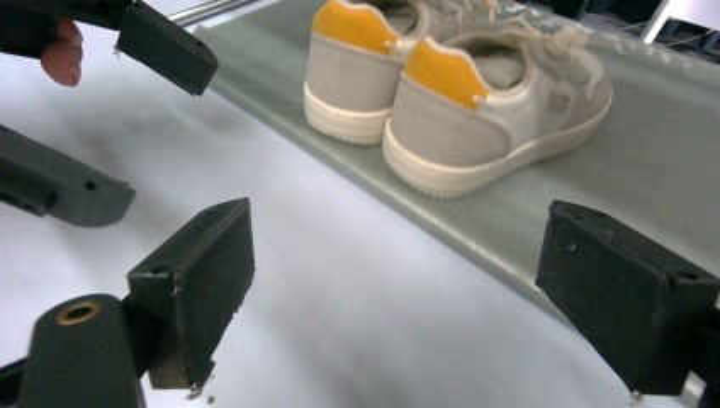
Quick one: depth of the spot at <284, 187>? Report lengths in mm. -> 197
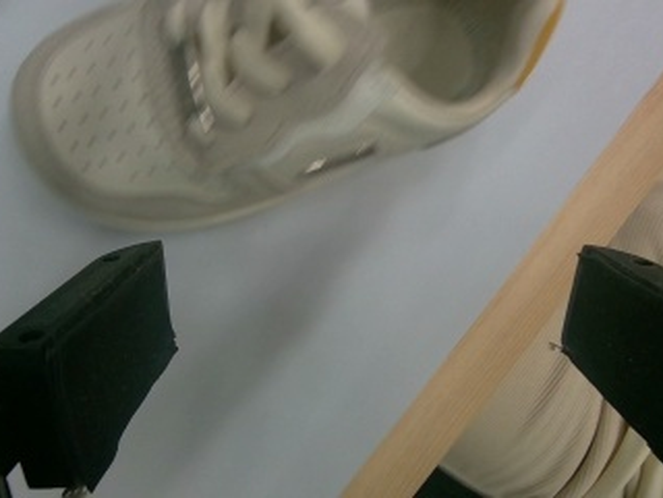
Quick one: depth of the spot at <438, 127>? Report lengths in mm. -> 122
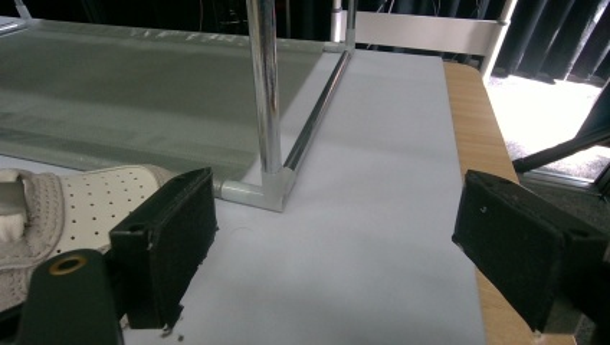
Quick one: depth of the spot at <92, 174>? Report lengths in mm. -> 139
